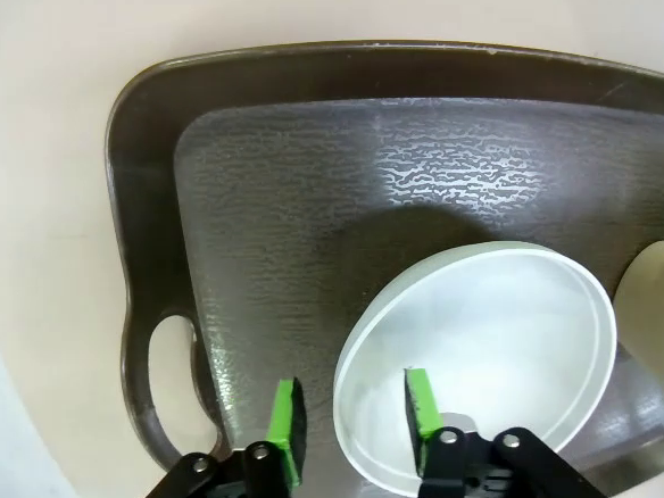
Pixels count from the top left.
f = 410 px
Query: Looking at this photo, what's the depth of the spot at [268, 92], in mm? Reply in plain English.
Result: The camera is separated from the spot at [268, 92] by 147 mm.
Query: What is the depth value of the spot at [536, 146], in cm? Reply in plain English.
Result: The camera is separated from the spot at [536, 146] by 17.3 cm.
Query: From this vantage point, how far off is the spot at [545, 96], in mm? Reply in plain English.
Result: From the lens, the spot at [545, 96] is about 166 mm away.
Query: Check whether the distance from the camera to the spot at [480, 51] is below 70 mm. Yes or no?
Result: No
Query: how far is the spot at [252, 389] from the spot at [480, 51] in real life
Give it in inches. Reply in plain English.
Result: From the spot at [480, 51] to the spot at [252, 389] it is 7.3 in.
